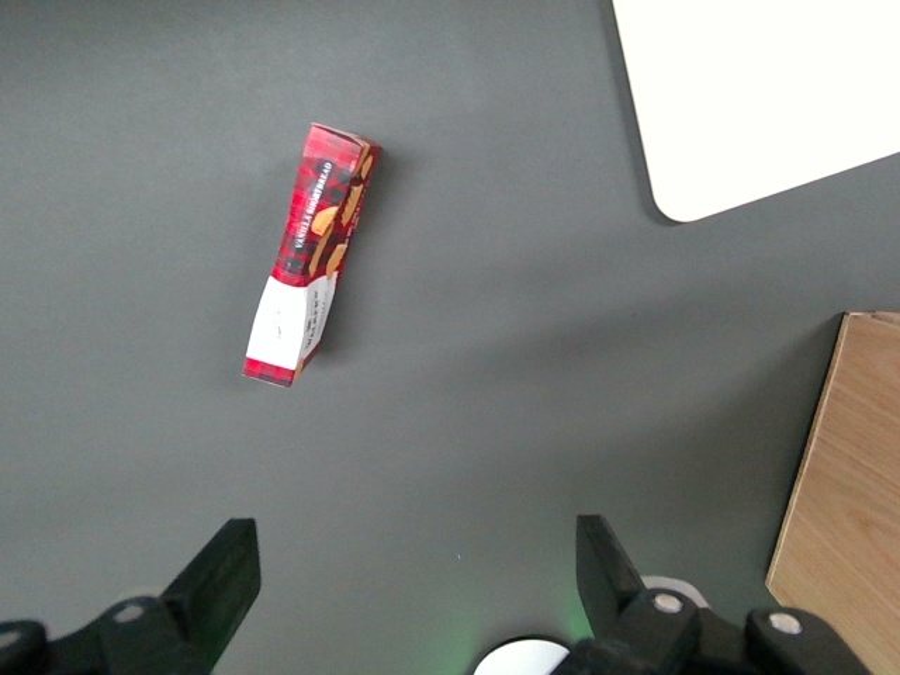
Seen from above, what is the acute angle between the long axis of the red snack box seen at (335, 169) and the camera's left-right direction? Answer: 70 degrees
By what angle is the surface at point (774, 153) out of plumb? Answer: 89 degrees
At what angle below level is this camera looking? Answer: 74 degrees
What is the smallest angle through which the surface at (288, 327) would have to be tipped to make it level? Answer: 5 degrees
